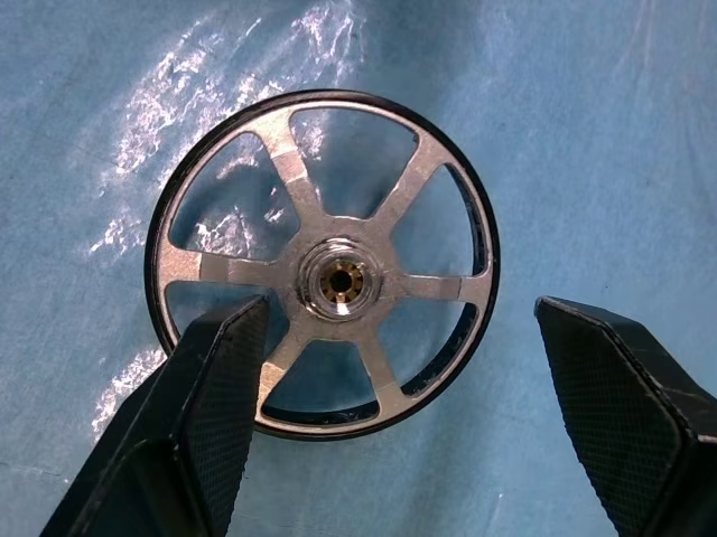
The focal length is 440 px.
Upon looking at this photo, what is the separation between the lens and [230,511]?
0.240 feet

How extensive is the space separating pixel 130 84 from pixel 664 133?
205 mm

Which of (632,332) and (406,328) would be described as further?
(406,328)

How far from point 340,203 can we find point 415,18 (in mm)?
73

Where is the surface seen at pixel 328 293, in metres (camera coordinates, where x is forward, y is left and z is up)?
(0.104, 0.006, -0.006)

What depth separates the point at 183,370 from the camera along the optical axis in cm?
6.8

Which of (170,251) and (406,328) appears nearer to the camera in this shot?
(170,251)

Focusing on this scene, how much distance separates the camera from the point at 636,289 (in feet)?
0.57

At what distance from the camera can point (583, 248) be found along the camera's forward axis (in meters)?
0.16

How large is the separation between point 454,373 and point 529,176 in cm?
8.1

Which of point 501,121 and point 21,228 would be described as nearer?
point 21,228

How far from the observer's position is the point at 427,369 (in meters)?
0.13

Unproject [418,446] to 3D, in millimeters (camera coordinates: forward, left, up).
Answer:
(133, -19, -53)

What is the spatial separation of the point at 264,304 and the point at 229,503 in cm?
4.1

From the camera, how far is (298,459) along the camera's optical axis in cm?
11.9

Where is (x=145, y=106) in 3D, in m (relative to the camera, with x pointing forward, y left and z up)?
(0.117, 0.056, 0.044)

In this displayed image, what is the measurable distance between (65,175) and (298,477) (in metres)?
0.10

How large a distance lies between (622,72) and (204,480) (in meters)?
0.21

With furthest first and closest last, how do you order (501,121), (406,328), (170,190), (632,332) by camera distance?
(501,121) > (406,328) > (170,190) > (632,332)

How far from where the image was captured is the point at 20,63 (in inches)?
4.26

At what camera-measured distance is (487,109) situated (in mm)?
155

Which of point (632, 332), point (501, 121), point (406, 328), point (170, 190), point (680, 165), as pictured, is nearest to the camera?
point (632, 332)

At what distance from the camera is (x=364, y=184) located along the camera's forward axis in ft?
0.44
